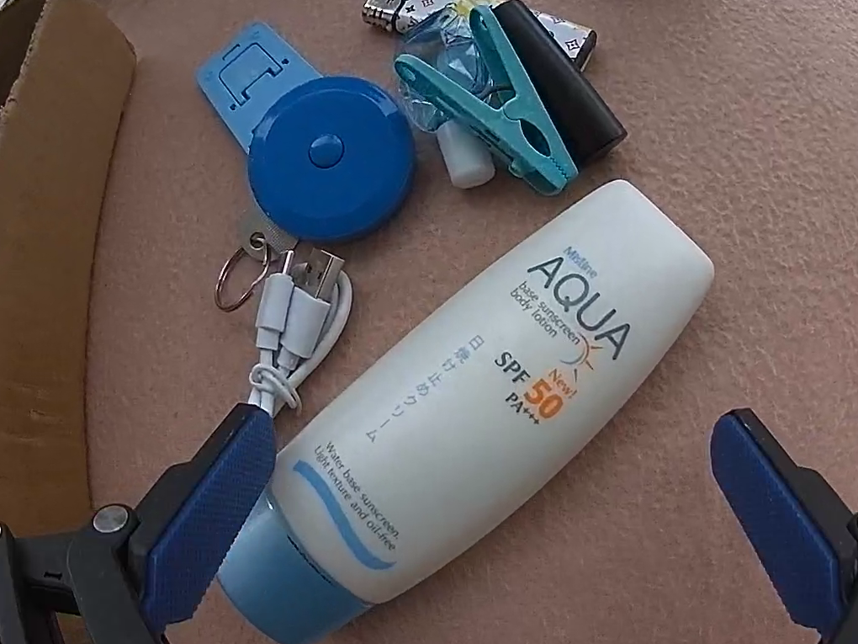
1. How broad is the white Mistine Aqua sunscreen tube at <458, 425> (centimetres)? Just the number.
4.5
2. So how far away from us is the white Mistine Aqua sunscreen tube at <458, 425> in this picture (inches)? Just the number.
4.0
